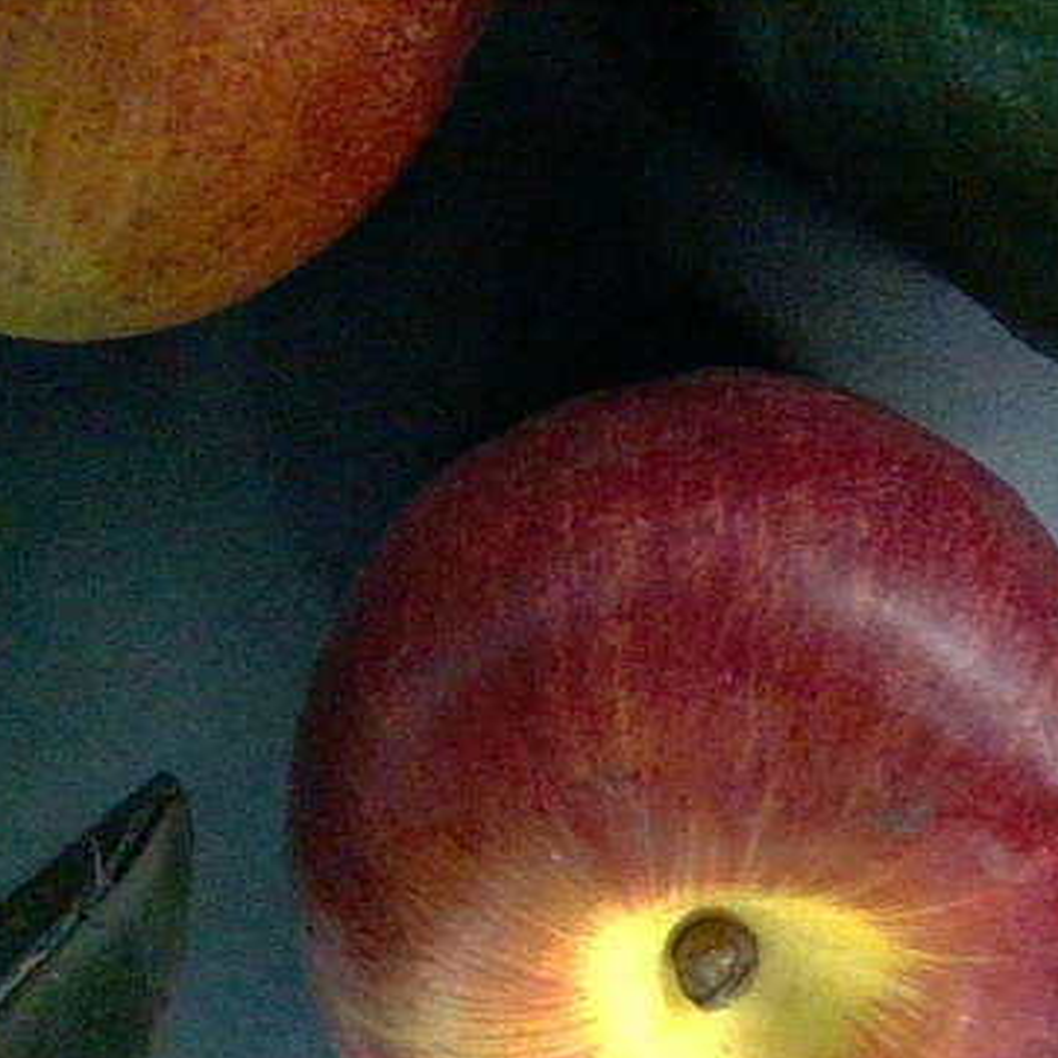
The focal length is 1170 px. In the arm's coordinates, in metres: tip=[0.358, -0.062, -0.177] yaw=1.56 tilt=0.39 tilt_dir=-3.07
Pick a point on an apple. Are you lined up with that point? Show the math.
Apple: at (737, 798)
Where the gripper would land: (666, 826)
Error right in the picture ≈ 0.003 m
Error up in the picture ≈ 0.010 m
Picture right, in the arm's axes = (cos(yaw), sin(yaw)) = (cos(1.56), sin(1.56)) = (0.011, 1.000)
Picture up, in the arm's axes = (-sin(yaw), cos(yaw)) = (-1.000, 0.011)
Move = error right × picture right + error up × picture up = 0.003 × (0.011, 1.000) + 0.010 × (-1.000, 0.011) = (-0.010, 0.003) m
Goal = tip + move = (0.358, -0.062) + (-0.010, 0.003) = (0.348, -0.059) m
Distance to move = √((-0.010)² + 0.003²) = 0.010 m
Lined up (within 0.02 m)? 0.010 < 0.02, so yes
